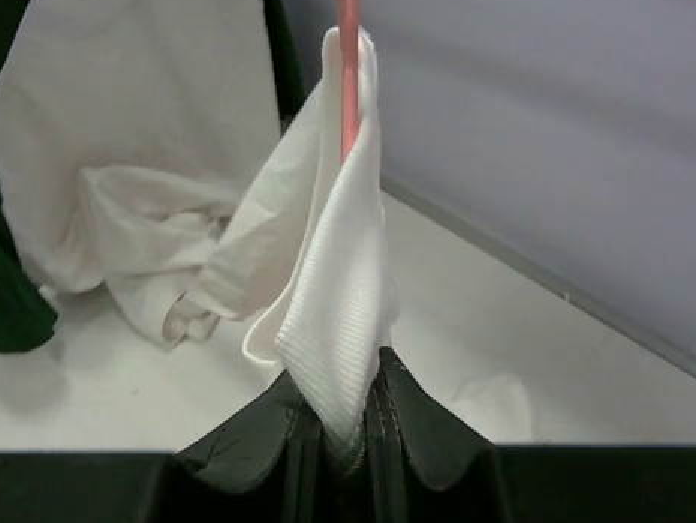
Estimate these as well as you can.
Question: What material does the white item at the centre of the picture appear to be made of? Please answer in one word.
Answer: Fabric

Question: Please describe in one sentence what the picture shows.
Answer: A dark gripper pinches white ribbed fabric beside a thin pink rod, above a white surface with more white cloth and dark green material on the left and a pale wall or panel on the right.

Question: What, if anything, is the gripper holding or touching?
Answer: The gripper is holding a piece of white fabric between its jaws.

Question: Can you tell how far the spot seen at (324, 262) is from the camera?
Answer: about 11.4 centimetres

